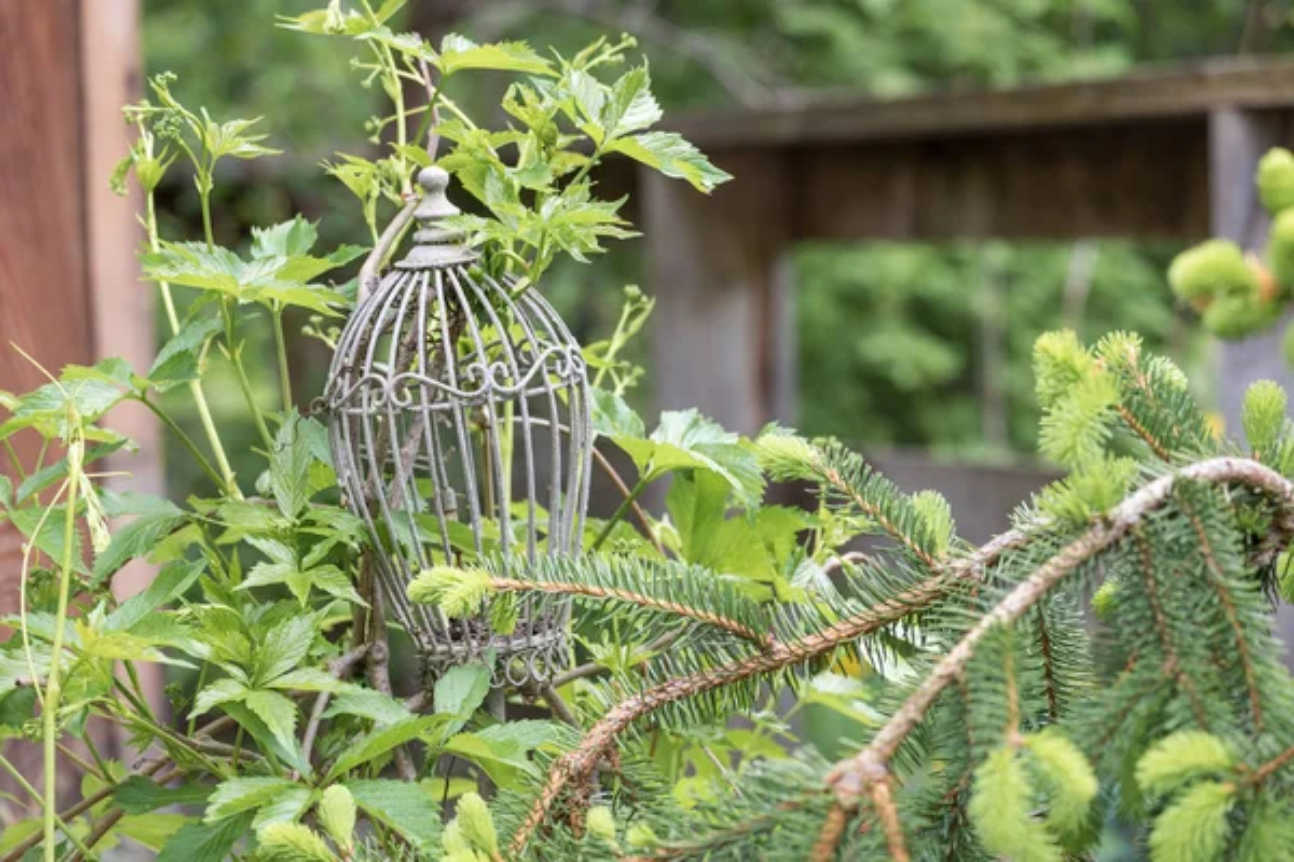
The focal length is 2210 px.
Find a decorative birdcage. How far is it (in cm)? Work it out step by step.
Location: (462, 440)
Edge pixels: (423, 173), (497, 682)
Size in pixels = √((497 - 423)² + (682 - 173)²) = 514 px
Real size ≈ 30.4 cm
Distance from the camera = focal length × real size / size in pixels = 2210 × 30.4 / 514 = 130.7 cm
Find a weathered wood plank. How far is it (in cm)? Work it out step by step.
Location: (1008, 184)
Edge pixels: (736, 179), (1206, 179)
Size in pixels = 1206 - 736 = 470 px
Real size ≈ 62.8 cm
Distance from the camera = focal length × real size / size in pixels = 2210 × 62.8 / 470 = 295.3 cm
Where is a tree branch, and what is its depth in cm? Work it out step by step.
Location: (740, 673)
Edge pixels: (512, 841), (1021, 535)
Size in pixels = √((1021 - 512)² + (841 - 535)²) = 594 px
Real size ≈ 32.8 cm
Distance from the camera = focal length × real size / size in pixels = 2210 × 32.8 / 594 = 122.0 cm
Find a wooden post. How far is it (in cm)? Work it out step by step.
Location: (1251, 233)
Edge pixels: (1234, 108), (1239, 432)
Size in pixels = √((1239 - 1234)² + (432 - 108)²) = 324 px
Real size ≈ 36.5 cm
Distance from the camera = focal length × real size / size in pixels = 2210 × 36.5 / 324 = 249.0 cm
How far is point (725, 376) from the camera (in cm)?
344.5
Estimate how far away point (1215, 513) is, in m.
1.154
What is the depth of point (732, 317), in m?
3.460
